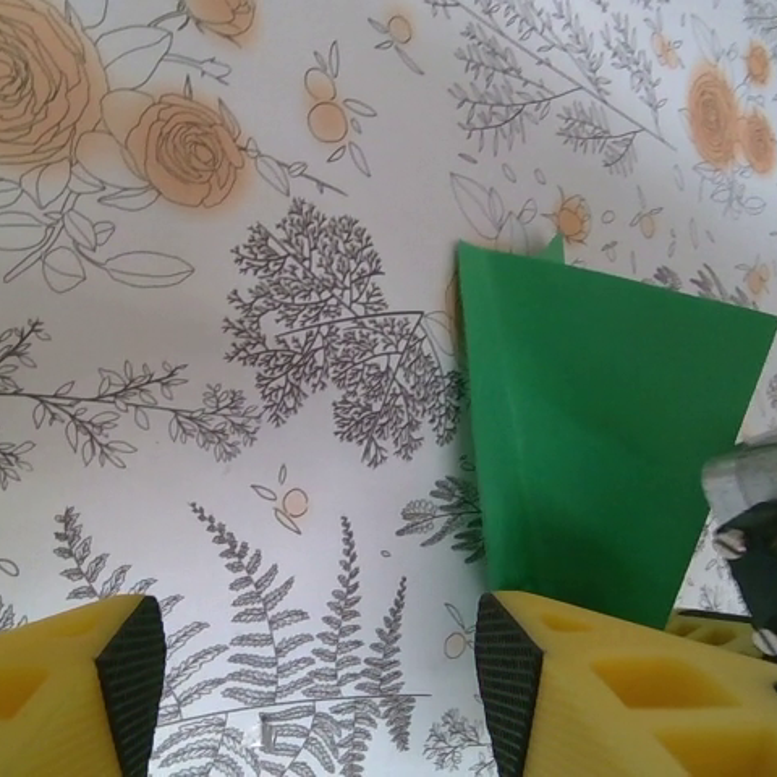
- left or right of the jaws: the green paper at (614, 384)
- right
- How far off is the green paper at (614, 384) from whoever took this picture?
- about 0.194 meters
